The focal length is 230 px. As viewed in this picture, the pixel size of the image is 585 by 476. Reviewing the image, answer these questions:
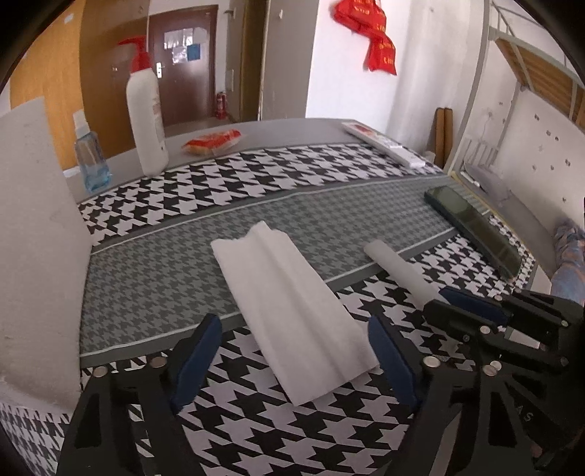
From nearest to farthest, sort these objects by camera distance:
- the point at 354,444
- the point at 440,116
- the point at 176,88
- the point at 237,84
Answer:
1. the point at 354,444
2. the point at 440,116
3. the point at 237,84
4. the point at 176,88

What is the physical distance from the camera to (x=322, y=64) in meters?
0.91

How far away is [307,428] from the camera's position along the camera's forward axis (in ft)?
0.30

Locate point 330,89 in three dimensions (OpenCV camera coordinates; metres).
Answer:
(0.215, -0.970, 1.050)

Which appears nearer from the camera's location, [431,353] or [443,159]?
[431,353]

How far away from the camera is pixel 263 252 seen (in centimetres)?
15.0

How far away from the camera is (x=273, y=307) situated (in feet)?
0.41

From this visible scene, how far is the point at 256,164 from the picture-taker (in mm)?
266

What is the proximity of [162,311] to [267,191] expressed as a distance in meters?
0.15

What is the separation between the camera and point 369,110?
4.101ft

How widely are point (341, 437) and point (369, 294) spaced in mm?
97

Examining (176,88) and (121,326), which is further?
(176,88)

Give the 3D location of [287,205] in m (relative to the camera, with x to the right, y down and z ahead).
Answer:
(-0.006, -0.047, 0.212)

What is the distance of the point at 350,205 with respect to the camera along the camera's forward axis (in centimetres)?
22.1

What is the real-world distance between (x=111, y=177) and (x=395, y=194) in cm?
40.3

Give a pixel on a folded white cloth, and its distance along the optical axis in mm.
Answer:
(288,304), 127 mm

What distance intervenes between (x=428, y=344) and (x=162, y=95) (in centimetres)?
384.1

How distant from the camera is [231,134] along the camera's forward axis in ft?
0.92
